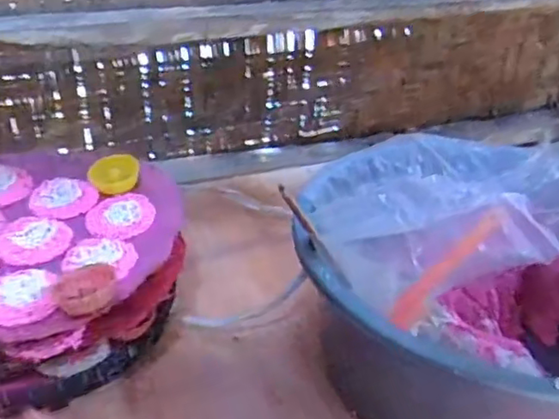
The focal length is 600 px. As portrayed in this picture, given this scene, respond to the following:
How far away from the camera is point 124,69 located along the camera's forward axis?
1.04m

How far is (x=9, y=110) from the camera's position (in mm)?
999

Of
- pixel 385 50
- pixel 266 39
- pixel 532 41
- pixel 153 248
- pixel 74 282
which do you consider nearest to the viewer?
pixel 74 282

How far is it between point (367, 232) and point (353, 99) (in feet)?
2.08

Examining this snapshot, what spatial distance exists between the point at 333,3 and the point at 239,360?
0.71m

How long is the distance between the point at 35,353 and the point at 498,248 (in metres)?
0.48

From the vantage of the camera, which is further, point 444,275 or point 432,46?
point 432,46

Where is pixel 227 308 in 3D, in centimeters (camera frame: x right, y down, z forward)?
(-6.3, 12.1, 72.7)

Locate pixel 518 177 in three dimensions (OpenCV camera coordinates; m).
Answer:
(0.271, -0.037, 0.689)

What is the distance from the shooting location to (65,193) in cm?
71.8

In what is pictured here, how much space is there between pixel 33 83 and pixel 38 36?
0.18 m

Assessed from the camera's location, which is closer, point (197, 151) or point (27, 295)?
point (27, 295)

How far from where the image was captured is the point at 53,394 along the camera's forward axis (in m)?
0.56

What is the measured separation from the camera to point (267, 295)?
0.74 metres

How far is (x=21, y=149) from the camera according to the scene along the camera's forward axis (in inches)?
40.68

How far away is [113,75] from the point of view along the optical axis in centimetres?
103.8

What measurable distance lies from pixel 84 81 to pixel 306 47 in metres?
0.41

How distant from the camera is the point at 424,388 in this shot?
0.60 m

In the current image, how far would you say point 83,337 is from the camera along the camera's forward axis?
0.57 metres

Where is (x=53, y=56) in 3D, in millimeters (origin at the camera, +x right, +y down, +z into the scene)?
(-377, -256, 992)

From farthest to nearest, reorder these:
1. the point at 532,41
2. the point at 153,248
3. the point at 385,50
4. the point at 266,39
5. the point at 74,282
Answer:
1. the point at 532,41
2. the point at 385,50
3. the point at 266,39
4. the point at 153,248
5. the point at 74,282

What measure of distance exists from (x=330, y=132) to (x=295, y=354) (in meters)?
0.66

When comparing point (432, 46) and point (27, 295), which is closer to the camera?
point (27, 295)
